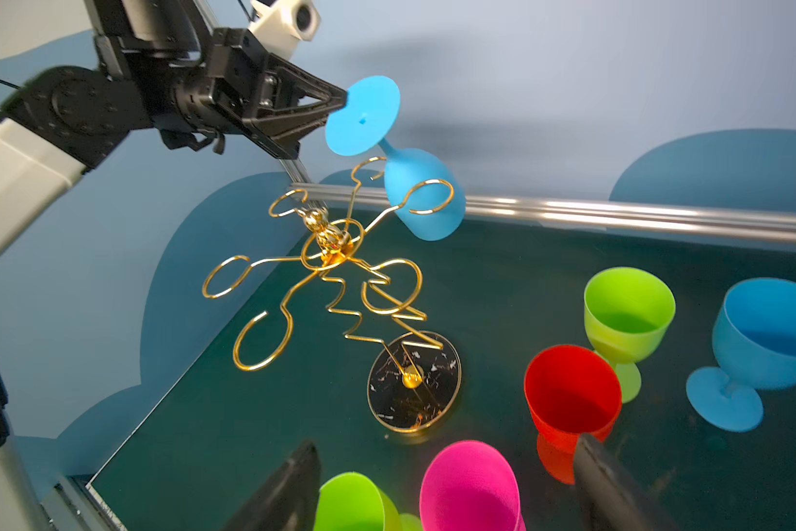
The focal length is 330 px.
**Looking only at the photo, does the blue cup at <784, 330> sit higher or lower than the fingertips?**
Higher.

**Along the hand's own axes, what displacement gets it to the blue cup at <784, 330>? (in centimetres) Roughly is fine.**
35 to the right; 12 down; 20 forward

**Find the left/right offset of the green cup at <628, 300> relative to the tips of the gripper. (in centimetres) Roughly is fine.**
23 to the right

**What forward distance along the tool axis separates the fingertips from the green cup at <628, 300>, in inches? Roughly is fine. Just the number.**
10

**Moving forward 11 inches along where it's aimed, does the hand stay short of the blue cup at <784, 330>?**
No.

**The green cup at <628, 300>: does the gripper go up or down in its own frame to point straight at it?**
down

